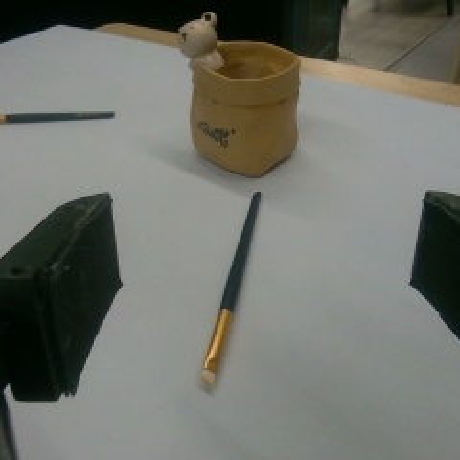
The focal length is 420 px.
Query: check: width of the tan pot < 200 mm? (Y/N)
Result: Y
